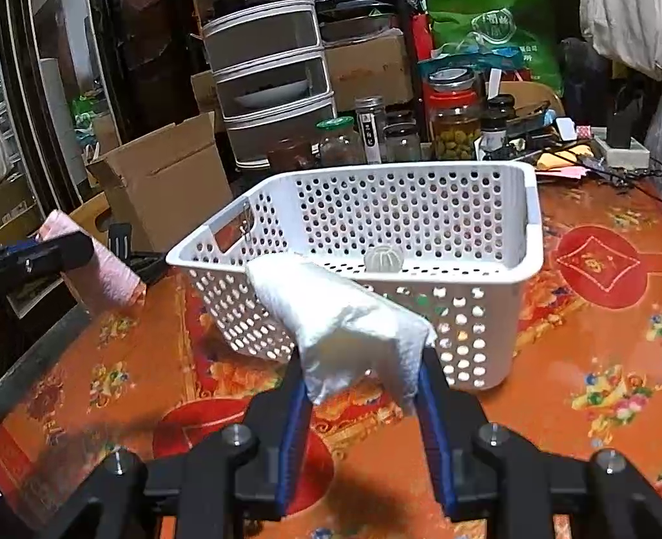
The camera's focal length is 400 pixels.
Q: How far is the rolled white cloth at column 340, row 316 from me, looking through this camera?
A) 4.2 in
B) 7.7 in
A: A
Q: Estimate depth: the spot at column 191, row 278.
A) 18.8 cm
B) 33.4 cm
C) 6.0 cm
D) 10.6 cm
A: B
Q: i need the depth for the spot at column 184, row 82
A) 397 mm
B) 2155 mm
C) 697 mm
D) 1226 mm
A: D
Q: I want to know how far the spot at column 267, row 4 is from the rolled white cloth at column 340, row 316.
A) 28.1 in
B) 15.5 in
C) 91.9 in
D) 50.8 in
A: A
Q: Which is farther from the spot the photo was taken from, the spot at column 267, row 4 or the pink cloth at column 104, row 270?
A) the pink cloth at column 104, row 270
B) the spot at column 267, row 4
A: B
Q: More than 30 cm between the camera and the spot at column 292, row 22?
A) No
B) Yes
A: B
